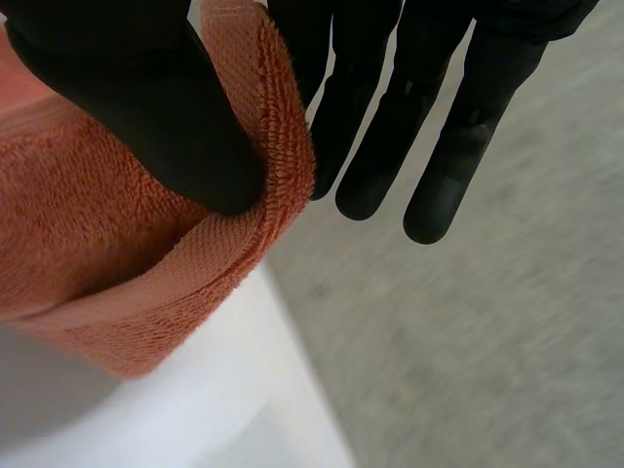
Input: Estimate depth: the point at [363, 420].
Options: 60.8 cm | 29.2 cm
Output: 60.8 cm
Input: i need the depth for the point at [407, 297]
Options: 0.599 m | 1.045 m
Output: 0.599 m
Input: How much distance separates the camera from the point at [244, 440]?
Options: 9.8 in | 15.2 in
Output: 15.2 in
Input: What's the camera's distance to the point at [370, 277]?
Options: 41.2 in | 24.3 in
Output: 24.3 in
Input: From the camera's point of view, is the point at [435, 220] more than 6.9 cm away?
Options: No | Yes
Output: Yes
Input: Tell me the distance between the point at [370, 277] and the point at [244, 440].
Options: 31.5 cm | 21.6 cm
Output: 31.5 cm
